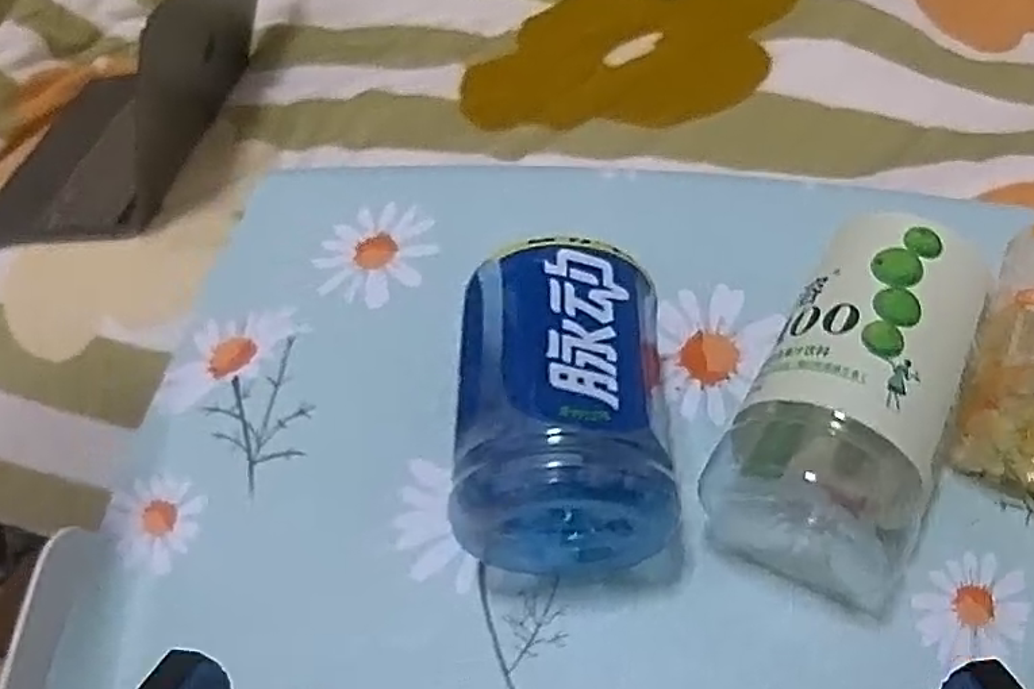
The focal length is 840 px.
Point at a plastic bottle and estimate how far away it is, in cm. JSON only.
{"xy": [561, 453], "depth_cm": 21.7}
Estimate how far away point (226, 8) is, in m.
0.654
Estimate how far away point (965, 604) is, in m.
0.244
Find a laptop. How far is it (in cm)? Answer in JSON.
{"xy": [103, 172], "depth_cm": 67.6}
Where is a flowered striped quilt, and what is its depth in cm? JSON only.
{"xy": [973, 2], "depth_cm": 70.4}
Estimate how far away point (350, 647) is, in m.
0.254
